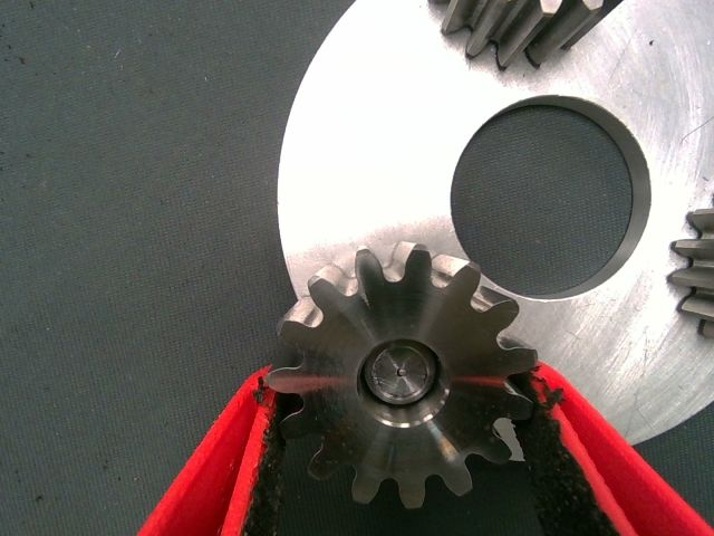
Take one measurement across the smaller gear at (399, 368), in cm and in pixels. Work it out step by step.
Actual size ≈ 4.7 cm
Opposite edges: (355, 256), (447, 489)
Size in the image = √((447 − 355)² + (489 − 256)²) = 251 px
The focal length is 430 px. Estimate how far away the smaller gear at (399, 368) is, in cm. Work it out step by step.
Distance from the camera = focal length × actual size ÷ size in the image = 430 × 4.7 ÷ 251 = 8.1 cm
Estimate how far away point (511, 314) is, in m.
0.075
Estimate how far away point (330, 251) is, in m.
0.105
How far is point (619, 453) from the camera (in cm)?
6.4
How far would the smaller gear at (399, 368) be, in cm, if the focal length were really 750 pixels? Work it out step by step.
Distance from the camera = focal length × actual size ÷ size in the image = 750 × 4.7 ÷ 251 = 14.0 cm
